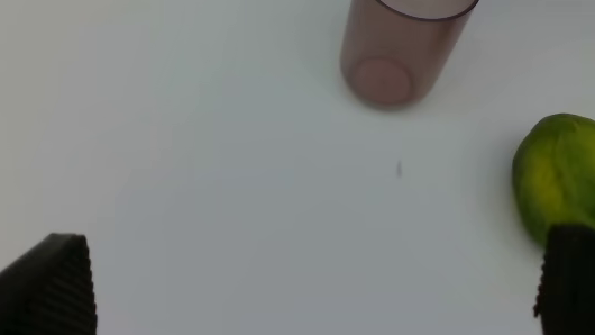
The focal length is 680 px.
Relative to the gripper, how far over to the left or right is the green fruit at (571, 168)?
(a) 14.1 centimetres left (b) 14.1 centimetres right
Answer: b
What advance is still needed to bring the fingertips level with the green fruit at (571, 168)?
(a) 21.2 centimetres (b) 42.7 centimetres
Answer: a
